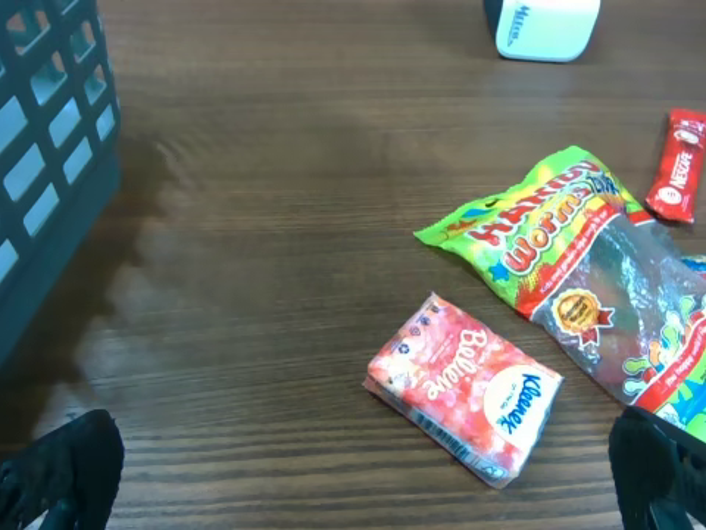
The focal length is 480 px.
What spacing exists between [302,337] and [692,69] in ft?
1.570

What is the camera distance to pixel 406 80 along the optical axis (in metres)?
0.410

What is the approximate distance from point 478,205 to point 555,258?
68mm

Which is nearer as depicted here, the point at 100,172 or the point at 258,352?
the point at 258,352

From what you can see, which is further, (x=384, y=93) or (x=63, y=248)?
(x=384, y=93)

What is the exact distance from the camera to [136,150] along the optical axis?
33.1 cm

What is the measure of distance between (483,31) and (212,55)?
26.7 centimetres

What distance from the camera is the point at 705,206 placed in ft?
1.075

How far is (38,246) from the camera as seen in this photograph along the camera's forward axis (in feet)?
0.737

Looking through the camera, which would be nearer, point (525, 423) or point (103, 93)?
point (525, 423)

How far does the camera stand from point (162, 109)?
0.363 metres

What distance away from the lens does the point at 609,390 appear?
0.231 metres

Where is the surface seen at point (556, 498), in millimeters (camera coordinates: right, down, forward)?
(88, 101, 201)

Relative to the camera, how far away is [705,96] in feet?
1.396

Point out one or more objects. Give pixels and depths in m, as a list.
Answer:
- red tissue pack (464,386): 0.201 m

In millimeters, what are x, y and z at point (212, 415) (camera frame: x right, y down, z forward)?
(-63, 68, 217)

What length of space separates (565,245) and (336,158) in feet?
0.543

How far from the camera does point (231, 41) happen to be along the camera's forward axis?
0.435m
